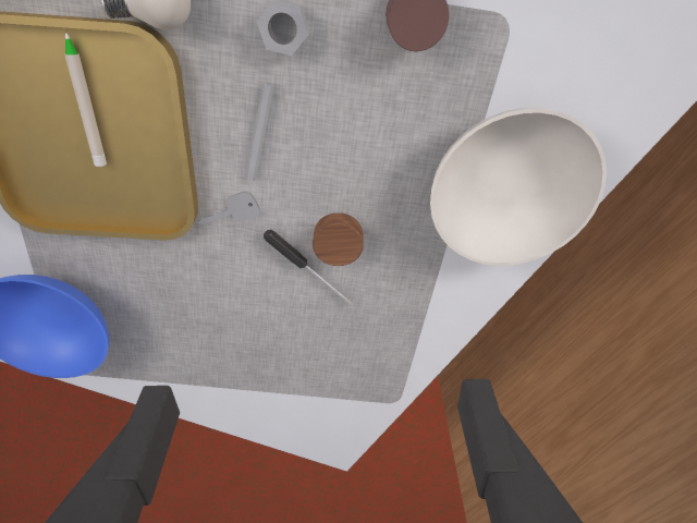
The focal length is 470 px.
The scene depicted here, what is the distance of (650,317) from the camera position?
1.901 ft

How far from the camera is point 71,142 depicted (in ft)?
1.295

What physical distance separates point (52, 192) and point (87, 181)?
0.118ft

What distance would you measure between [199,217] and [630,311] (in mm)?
541

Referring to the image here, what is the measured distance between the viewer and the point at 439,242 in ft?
1.483

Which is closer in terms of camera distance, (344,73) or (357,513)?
(344,73)

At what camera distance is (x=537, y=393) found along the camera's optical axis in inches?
27.42

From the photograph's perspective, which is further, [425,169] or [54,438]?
[54,438]

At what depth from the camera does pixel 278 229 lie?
44.5 centimetres

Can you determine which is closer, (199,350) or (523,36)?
(523,36)

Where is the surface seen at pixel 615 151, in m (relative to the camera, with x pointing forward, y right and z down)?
(0.400, 0.227, -0.093)

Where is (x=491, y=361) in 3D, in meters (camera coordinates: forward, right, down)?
(0.824, 0.250, 0.174)

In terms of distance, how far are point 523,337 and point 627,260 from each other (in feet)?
0.667

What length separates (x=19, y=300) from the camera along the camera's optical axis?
488mm

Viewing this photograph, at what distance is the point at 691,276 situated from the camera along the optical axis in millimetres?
554

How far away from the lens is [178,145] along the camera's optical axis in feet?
1.298

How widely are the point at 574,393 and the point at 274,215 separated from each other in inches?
18.77
